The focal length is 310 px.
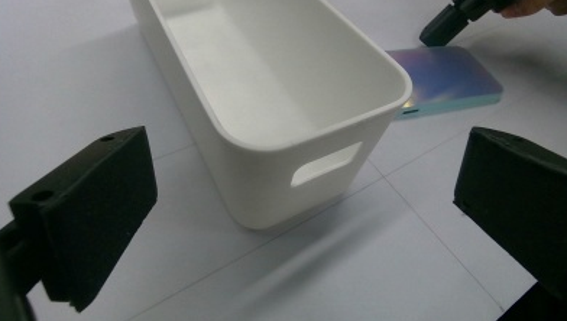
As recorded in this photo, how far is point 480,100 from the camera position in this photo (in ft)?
0.923

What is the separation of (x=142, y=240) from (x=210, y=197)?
0.158 feet

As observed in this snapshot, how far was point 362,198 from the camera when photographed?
21.7cm

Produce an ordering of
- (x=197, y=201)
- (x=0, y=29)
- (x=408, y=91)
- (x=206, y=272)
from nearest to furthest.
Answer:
1. (x=408, y=91)
2. (x=206, y=272)
3. (x=197, y=201)
4. (x=0, y=29)

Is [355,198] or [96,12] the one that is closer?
[355,198]

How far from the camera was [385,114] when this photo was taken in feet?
0.451

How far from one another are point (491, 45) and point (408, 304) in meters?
0.312

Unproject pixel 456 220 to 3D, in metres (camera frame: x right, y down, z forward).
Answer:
(0.119, 0.041, 0.214)

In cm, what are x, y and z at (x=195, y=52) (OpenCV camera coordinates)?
(-8.1, -10.0, 29.1)

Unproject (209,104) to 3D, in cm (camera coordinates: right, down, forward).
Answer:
(-3.0, -2.2, 12.7)

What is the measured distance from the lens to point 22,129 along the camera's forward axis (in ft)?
0.739

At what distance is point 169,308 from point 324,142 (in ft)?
0.402

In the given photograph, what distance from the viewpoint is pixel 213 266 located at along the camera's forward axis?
18.1cm

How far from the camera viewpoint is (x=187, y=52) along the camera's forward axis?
0.952 feet

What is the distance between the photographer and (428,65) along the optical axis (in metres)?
0.295

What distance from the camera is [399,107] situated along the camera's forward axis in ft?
0.457

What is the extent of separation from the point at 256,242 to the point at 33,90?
219mm

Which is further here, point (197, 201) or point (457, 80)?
point (457, 80)

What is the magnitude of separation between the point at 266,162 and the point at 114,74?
0.704 ft

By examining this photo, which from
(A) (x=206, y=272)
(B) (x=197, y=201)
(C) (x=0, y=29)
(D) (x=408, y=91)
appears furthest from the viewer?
(C) (x=0, y=29)

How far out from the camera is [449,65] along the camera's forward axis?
29.7 cm

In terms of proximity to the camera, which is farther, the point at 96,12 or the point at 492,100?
the point at 96,12

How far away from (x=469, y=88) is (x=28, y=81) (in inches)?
14.80
